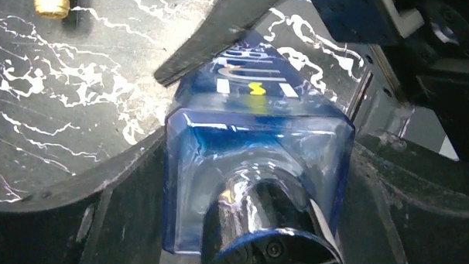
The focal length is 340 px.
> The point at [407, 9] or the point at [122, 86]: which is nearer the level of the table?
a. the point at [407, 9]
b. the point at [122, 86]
b. the point at [122, 86]
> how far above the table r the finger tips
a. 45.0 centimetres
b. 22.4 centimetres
b. 22.4 centimetres
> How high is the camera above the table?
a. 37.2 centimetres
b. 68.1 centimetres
a. 37.2 centimetres
